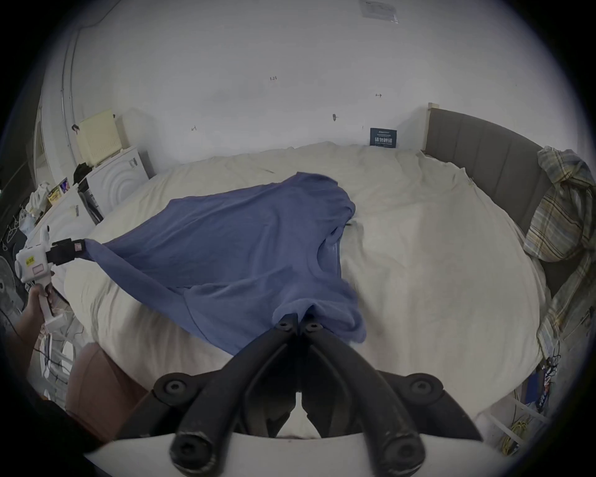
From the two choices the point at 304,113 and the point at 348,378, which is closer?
the point at 348,378

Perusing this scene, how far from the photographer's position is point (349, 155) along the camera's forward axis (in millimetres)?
738

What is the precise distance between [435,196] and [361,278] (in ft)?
1.264

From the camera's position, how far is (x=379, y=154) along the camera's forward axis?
72.4 centimetres

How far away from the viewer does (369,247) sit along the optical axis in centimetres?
31.2

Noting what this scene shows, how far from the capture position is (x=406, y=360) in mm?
168

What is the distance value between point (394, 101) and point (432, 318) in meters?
1.140

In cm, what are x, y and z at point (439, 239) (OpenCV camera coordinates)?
(30.1, 0.1, 29.8)

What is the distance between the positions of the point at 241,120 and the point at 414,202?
108.7 cm

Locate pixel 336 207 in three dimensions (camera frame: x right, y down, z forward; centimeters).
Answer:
(8.7, -7.1, 38.8)

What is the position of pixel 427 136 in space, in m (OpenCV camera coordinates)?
(0.765, -0.606, 0.742)

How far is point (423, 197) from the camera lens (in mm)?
415

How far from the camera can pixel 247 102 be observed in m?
0.850

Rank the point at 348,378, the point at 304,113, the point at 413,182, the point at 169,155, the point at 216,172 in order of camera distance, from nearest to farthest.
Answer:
1. the point at 348,378
2. the point at 413,182
3. the point at 216,172
4. the point at 304,113
5. the point at 169,155

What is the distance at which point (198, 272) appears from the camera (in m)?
0.299

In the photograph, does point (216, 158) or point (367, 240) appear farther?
point (216, 158)

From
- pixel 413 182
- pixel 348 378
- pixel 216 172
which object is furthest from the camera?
pixel 216 172

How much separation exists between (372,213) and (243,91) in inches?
42.20

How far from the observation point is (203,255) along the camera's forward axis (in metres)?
0.331

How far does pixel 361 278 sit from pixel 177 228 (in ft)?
1.494

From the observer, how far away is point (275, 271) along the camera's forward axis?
0.908ft

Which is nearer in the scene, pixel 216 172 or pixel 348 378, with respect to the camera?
pixel 348 378

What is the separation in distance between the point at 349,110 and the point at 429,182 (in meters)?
0.683
